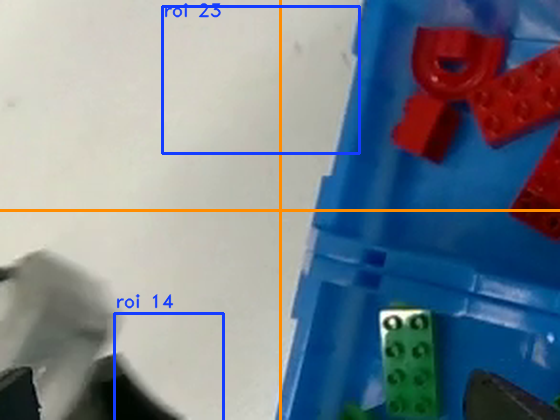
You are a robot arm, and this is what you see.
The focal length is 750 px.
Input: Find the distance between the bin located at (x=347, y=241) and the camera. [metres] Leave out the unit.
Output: 0.350
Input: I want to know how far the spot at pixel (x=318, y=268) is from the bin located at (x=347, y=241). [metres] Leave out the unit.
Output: 0.019
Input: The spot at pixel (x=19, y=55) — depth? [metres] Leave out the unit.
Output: 0.650
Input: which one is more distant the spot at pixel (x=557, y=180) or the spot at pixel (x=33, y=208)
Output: spot at pixel (x=33, y=208)
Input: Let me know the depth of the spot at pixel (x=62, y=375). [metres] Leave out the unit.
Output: 0.209
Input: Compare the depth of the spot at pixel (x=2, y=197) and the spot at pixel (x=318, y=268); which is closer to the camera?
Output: spot at pixel (x=318, y=268)
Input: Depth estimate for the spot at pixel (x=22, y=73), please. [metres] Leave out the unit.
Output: 0.646
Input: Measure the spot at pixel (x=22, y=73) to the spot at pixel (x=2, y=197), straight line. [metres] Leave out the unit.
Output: 0.106
